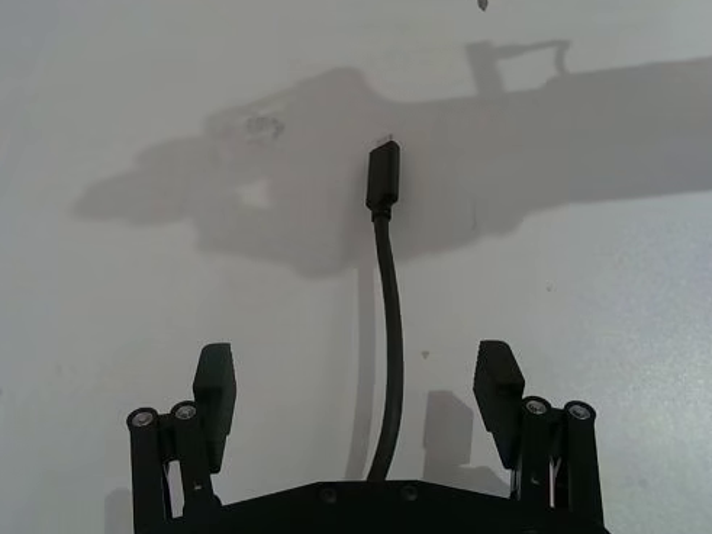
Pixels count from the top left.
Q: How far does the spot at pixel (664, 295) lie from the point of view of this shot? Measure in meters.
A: 0.209 meters
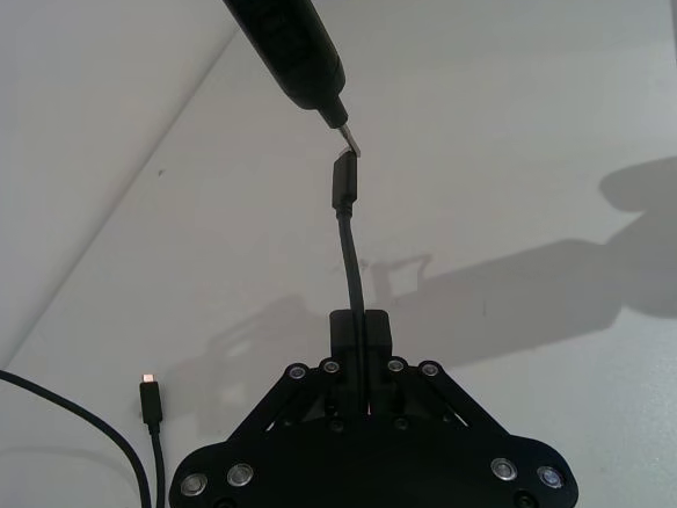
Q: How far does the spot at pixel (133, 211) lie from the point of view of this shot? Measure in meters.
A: 0.428 meters
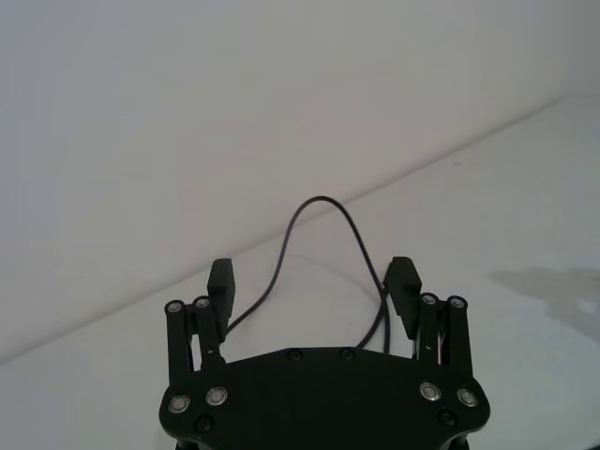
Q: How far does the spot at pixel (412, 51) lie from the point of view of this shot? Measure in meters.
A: 0.458 meters
